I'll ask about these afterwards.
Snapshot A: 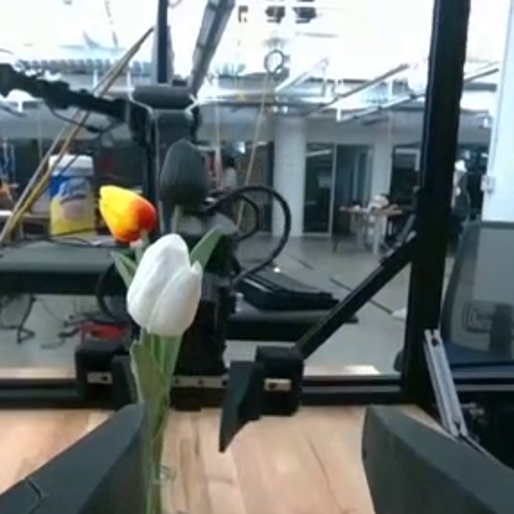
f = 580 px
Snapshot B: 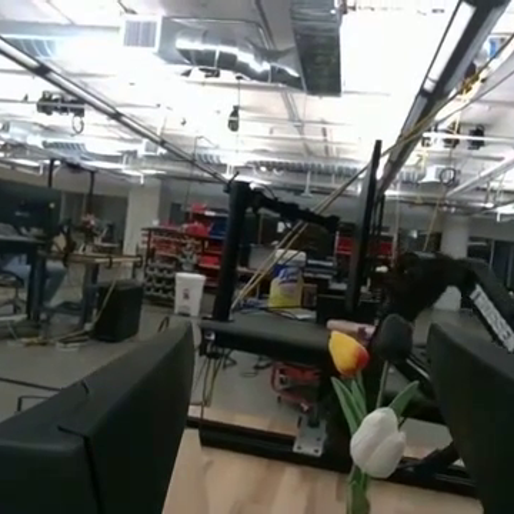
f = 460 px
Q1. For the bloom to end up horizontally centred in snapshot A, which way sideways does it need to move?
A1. right

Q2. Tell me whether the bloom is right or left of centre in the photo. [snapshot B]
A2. right

